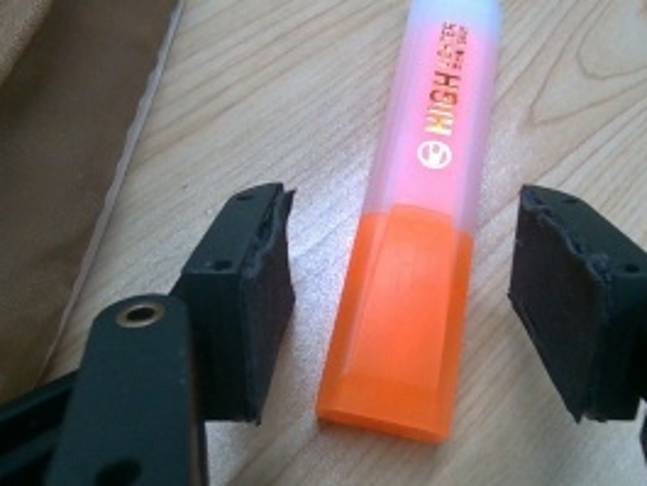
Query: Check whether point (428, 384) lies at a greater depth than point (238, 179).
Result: no
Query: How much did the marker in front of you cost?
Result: I can't tell its price.
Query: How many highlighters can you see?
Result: Just one.
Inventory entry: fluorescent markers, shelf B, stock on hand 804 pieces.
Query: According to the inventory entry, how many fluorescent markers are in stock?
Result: The entry lists 804 pieces in stock.
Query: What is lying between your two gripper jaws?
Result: A highlighter with an orange cap is lying between the jaws.
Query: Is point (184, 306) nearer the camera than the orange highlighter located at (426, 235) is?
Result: yes
